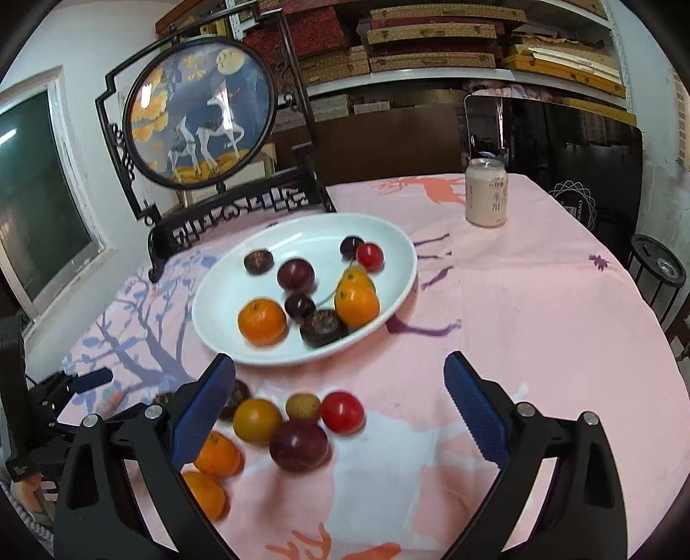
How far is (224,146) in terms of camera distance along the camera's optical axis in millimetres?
403

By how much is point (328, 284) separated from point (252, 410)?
0.167 m

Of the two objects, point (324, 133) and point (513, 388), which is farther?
point (324, 133)

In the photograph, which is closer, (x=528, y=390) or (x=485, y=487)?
(x=485, y=487)

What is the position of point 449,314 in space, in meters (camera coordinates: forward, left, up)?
(0.229, -0.099, -0.030)

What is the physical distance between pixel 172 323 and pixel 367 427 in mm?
292

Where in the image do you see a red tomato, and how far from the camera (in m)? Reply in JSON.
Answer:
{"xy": [370, 255], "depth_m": 0.282}

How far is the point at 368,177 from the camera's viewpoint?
43.09 inches

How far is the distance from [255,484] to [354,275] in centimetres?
19.2

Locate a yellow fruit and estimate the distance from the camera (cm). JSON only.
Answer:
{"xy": [258, 420], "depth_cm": 15.6}

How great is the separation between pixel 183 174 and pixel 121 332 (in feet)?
0.999

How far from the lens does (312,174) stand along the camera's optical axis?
0.449 meters

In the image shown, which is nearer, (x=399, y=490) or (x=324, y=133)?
(x=399, y=490)

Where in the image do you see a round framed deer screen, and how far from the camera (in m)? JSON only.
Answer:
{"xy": [203, 112], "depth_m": 0.355}

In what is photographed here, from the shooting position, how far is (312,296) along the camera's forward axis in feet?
0.944

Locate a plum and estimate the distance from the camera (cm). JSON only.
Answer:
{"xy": [299, 445], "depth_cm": 13.5}

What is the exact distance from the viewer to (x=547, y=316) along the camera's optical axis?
0.189 meters

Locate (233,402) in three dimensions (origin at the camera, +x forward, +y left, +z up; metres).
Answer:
(0.179, 0.083, -0.094)

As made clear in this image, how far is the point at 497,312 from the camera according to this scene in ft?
0.701

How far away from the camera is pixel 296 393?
19.9 centimetres

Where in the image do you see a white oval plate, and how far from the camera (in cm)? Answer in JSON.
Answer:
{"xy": [388, 241], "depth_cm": 31.0}

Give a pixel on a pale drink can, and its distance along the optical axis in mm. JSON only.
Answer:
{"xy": [486, 192], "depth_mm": 304}

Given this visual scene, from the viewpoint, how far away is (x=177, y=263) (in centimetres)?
45.9
